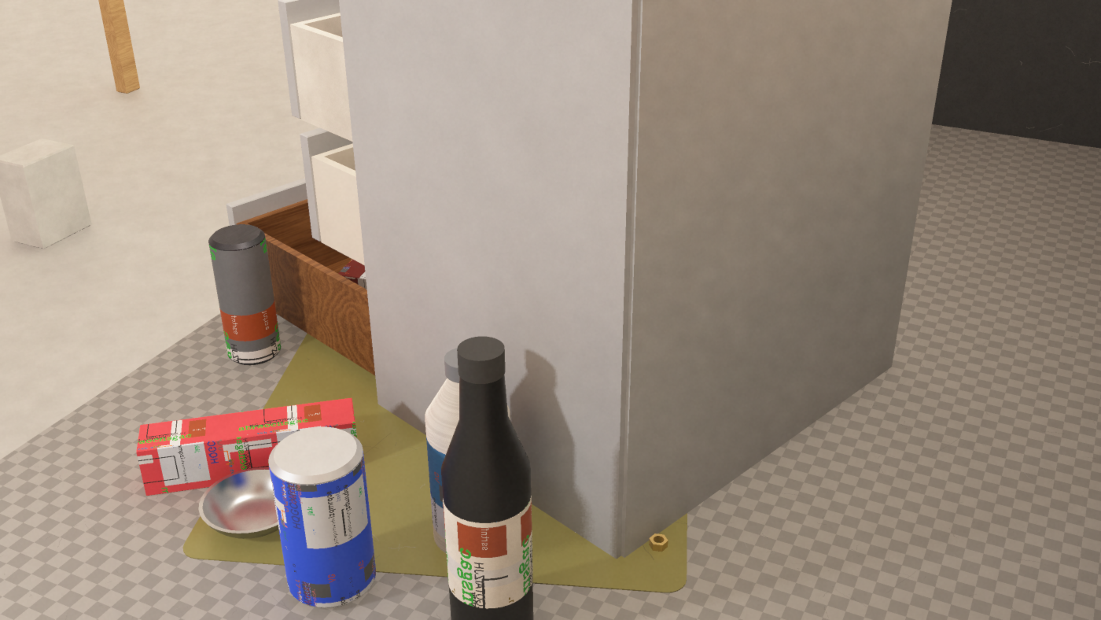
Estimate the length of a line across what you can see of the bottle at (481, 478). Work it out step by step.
Actual size ≈ 5.8 cm
Opposite edges: (442, 479), (530, 477)
Size in pixels = √((530 - 442)² + (479 - 477)²) = 88 px
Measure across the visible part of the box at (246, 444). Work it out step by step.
Actual size ≈ 4.9 cm
Opposite edges: (242, 411), (250, 467)
Size in pixels = √((250 - 242)² + (467 - 411)²) = 57 px
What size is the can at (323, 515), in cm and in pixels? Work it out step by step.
Actual size ≈ 13.3 cm
Opposite edges: (311, 428), (337, 607)
Size in pixels = √((337 - 311)² + (607 - 428)²) = 181 px
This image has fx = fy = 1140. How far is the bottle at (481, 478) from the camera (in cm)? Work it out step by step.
Distance = focal length × actual size / size in pixels = 1140 × 5.8 / 88 = 75.1 cm
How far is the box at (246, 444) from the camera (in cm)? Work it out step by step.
Distance = focal length × actual size / size in pixels = 1140 × 4.9 / 57 = 98.0 cm
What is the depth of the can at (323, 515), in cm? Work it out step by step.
Distance = focal length × actual size / size in pixels = 1140 × 13.3 / 181 = 83.8 cm
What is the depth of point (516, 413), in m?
0.914
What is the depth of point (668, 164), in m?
0.749
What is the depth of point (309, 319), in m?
1.155
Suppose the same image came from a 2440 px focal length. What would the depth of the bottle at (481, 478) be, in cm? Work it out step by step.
Distance = focal length × actual size / size in pixels = 2440 × 5.8 / 88 = 160.8 cm
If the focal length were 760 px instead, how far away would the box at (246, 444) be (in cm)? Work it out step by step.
Distance = focal length × actual size / size in pixels = 760 × 4.9 / 57 = 65.3 cm
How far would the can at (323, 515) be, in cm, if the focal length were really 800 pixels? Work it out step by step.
Distance = focal length × actual size / size in pixels = 800 × 13.3 / 181 = 58.8 cm
